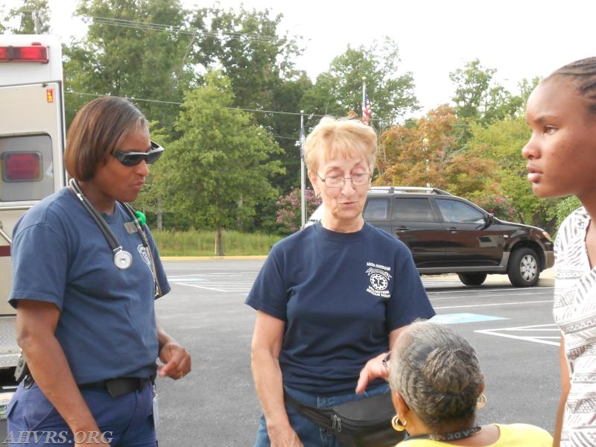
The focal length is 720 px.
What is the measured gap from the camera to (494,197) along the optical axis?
26.2 metres

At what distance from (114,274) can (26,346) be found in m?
0.35

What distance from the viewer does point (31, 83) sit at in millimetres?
5531

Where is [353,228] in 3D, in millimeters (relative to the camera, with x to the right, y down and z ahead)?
(201, 18, 2592)

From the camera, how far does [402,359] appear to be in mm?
1952

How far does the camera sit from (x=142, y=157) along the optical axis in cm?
251

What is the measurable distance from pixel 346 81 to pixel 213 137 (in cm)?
2969

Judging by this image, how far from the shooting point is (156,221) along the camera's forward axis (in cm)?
4912

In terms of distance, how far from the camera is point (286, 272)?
2525mm

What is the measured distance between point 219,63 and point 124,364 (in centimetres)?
5758

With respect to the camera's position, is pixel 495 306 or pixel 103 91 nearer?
pixel 495 306

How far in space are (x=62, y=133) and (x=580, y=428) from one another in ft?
16.0

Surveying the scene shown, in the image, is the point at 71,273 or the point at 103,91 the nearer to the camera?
the point at 71,273

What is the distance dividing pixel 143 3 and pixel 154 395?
55.7 meters

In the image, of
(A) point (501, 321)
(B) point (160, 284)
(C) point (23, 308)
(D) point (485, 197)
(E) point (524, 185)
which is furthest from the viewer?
(E) point (524, 185)

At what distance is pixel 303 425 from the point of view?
2.48 meters

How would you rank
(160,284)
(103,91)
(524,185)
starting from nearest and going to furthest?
1. (160,284)
2. (524,185)
3. (103,91)

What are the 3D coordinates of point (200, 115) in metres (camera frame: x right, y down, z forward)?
(-5.18, -5.77, 38.19)

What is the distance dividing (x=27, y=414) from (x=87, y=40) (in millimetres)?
53705

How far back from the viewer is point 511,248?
1619 centimetres

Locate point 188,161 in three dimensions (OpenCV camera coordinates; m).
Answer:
(-5.74, -3.27, 37.72)

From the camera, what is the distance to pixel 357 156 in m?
2.57

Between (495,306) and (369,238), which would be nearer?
(369,238)
